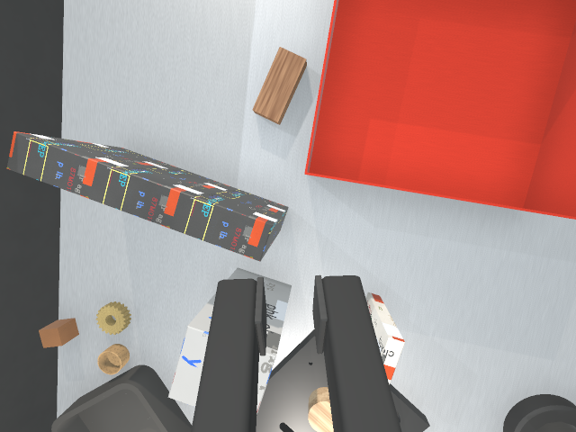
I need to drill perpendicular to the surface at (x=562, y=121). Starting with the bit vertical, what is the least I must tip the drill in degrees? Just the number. 90
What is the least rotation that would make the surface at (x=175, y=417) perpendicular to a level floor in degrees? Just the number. 0
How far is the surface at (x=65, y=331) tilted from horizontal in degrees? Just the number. 90
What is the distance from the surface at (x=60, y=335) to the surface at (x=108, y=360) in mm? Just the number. 65
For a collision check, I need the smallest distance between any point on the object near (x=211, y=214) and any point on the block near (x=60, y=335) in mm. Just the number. 201
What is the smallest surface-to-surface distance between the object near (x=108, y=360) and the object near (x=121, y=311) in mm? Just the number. 18
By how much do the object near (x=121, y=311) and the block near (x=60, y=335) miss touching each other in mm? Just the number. 39
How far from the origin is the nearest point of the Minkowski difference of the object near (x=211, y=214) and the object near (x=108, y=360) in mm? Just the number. 212
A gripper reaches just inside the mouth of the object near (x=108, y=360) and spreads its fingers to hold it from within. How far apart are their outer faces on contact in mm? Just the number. 29
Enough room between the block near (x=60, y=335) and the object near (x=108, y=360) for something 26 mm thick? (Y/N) Y
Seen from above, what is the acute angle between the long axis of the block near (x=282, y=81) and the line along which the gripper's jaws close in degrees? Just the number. 63
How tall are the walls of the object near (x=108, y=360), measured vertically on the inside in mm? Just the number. 15
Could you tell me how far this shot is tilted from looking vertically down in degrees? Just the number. 9
